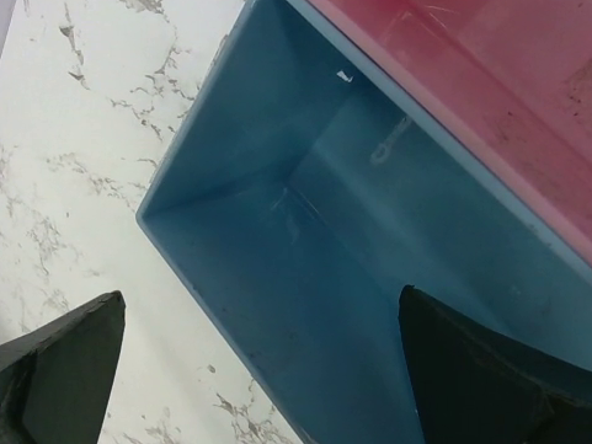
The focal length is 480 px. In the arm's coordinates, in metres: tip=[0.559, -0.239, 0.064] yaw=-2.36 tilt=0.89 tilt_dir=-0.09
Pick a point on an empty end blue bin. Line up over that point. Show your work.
Empty end blue bin: at (357, 251)
Where the gripper would land: (260, 299)
Offset right in the picture ≈ 0.010 m
Offset up in the picture ≈ 0.009 m
Picture right, in the arm's axes = (cos(yaw), sin(yaw)) = (cos(-2.36), sin(-2.36)) = (-0.710, -0.704)
Picture up, in the arm's axes = (-sin(yaw), cos(yaw)) = (0.704, -0.710)
Move = offset right × picture right + offset up × picture up = 0.010 × (-0.710, -0.704) + 0.009 × (0.704, -0.710) = (-0.001, -0.013) m
New position = tip + move = (0.559, -0.239) + (-0.001, -0.013) = (0.558, -0.252) m
Distance to move = √((-0.001)² + (-0.013)²) = 0.013 m
Lined up to begin with (within 0.02 m)? 0.013 < 0.02, so yes
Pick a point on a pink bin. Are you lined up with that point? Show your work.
Pink bin: at (505, 42)
Where the gripper would land: (260, 299)
Offset right in the picture ≈ 0.053 m
Offset up in the picture ≈ 0.075 m
Picture right, in the arm's axes = (cos(yaw), sin(yaw)) = (cos(-2.36), sin(-2.36)) = (-0.710, -0.704)
Picture up, in the arm's axes = (-sin(yaw), cos(yaw)) = (0.704, -0.710)
Move = offset right × picture right + offset up × picture up = 0.053 × (-0.710, -0.704) + 0.075 × (0.704, -0.710) = (0.015, -0.091) m
New position = tip + move = (0.559, -0.239) + (0.015, -0.091) = (0.574, -0.330) m
Distance to move = √(0.015² + (-0.091)²) = 0.092 m
Lined up (within 0.02 m)? 0.092 ≥ 0.02, so no
